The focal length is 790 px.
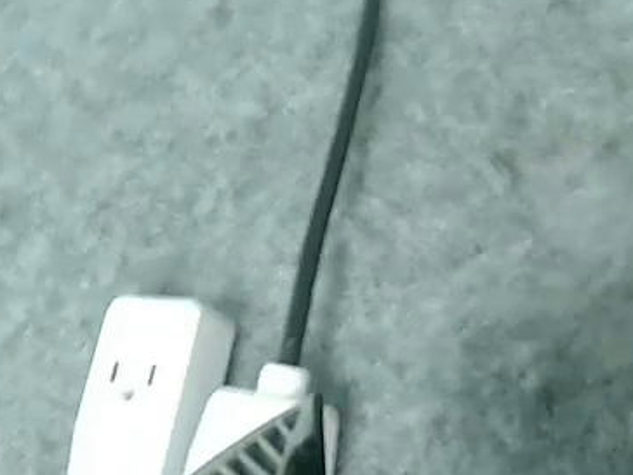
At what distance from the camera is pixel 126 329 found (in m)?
0.176

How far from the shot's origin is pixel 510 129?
0.176 meters

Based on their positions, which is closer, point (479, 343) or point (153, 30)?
point (479, 343)

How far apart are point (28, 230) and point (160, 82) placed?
0.053 m

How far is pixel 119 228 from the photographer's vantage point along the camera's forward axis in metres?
0.208

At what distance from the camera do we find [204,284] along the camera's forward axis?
0.193 metres

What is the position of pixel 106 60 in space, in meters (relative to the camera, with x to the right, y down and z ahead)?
(-0.058, -0.049, 0.231)

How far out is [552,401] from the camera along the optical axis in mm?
152

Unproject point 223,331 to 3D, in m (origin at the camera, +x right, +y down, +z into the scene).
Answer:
(-0.021, 0.021, 0.178)

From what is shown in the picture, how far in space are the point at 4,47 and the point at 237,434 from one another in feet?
0.498

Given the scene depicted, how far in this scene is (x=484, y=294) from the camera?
0.165m

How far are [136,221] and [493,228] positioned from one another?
0.092 meters

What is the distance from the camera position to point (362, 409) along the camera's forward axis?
0.547 feet

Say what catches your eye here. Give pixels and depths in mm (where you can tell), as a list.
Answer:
- thin black cord (339, 143)
- boxy socket (141, 392): 169 mm

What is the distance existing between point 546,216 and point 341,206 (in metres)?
0.048

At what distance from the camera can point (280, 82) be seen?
0.207m
